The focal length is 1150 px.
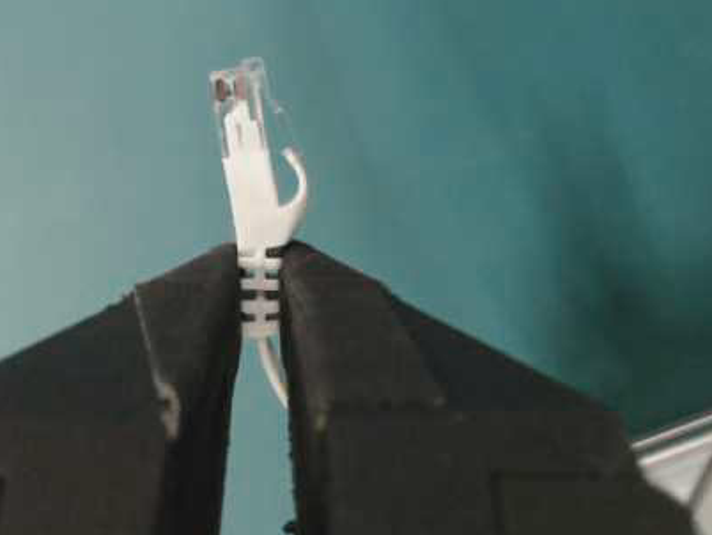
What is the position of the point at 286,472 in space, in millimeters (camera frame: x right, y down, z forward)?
(-13, 39, 220)

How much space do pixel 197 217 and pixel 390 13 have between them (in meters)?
0.06

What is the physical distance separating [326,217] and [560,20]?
0.06 metres

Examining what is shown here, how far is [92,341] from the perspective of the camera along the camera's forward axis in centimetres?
10.3

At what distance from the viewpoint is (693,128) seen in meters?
0.22

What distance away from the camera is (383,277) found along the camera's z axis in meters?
0.22

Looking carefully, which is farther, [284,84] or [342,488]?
[284,84]

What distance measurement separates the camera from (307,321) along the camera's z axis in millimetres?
114

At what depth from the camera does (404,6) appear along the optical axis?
8.93 inches

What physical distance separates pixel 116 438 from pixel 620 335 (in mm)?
150

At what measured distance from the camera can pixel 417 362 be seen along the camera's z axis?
10.0cm

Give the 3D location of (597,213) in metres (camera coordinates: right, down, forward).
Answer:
(0.045, -0.010, 0.218)

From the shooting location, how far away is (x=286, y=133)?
0.23 meters

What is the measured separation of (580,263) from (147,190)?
8.5cm

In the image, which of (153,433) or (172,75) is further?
(172,75)

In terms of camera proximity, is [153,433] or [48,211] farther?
[48,211]

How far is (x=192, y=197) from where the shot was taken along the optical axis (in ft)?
0.75

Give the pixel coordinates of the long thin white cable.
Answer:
(259, 252)
